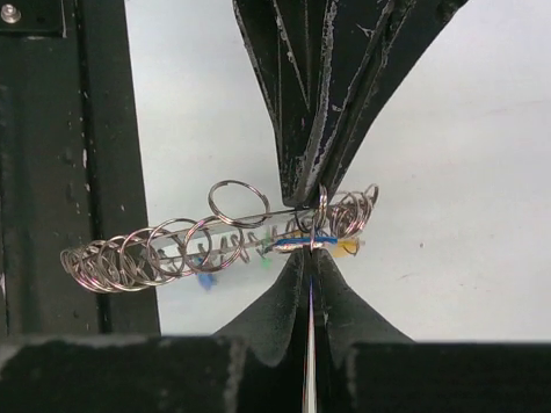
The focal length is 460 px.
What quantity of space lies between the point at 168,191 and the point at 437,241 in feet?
0.851

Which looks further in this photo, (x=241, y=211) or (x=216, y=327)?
(x=241, y=211)

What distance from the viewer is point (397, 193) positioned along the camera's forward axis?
44.2 cm

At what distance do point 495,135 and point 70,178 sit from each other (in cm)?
42.9

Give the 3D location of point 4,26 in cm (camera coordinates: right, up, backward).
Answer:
(-22.0, 14.7, -38.6)

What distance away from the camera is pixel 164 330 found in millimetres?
364

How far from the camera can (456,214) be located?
452 mm

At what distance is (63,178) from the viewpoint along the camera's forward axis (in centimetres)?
36.9

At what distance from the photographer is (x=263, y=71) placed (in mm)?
160

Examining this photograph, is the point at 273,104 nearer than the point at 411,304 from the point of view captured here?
Yes

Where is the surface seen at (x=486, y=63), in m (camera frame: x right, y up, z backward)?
(0.248, 0.169, -0.511)

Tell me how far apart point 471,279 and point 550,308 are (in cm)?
9.9

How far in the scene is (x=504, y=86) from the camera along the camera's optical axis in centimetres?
50.9

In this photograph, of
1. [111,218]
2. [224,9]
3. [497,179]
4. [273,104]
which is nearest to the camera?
[273,104]

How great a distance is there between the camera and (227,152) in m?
0.411

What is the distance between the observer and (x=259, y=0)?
0.157 m

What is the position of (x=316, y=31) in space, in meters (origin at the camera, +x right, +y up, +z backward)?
(0.012, 0.053, -0.137)

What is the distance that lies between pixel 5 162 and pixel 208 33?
0.678ft

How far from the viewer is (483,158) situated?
0.477 metres

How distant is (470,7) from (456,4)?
0.474 meters

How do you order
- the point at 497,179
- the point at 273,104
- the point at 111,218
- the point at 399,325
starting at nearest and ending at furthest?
the point at 273,104
the point at 111,218
the point at 399,325
the point at 497,179

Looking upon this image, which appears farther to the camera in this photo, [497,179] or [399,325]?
[497,179]

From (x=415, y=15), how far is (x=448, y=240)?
1.164ft
